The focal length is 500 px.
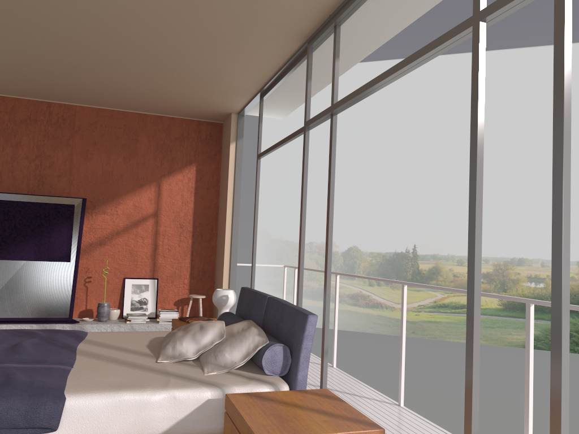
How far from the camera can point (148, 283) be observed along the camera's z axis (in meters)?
6.99

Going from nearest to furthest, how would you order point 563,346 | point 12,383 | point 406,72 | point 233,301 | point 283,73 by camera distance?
1. point 563,346
2. point 12,383
3. point 406,72
4. point 233,301
5. point 283,73

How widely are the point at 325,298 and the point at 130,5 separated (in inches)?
108

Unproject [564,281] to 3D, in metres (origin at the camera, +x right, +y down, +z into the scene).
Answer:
(0.99, 0.23, 1.81)

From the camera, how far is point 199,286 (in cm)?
725

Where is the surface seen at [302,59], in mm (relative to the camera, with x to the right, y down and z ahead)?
(119, -1470, 4679)

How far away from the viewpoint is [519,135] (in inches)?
837

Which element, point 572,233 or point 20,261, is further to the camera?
point 572,233

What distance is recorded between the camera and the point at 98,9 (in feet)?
13.2

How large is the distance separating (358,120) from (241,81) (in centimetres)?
1884

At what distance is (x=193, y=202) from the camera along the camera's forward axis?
7279 mm

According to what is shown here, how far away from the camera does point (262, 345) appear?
9.84 feet

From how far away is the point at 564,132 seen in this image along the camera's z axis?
184cm

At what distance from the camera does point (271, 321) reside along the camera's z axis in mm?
3464

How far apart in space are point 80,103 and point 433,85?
62.2ft

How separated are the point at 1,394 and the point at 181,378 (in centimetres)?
87

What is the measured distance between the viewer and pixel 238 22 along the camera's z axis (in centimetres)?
413

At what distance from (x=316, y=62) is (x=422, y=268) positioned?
1860 cm

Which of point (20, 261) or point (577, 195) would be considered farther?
point (577, 195)

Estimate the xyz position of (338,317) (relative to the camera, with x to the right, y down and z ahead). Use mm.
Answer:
(2310, 4685, 23408)

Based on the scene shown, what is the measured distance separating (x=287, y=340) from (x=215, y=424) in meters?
0.69

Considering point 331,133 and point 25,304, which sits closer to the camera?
point 331,133

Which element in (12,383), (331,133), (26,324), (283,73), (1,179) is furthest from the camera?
(1,179)
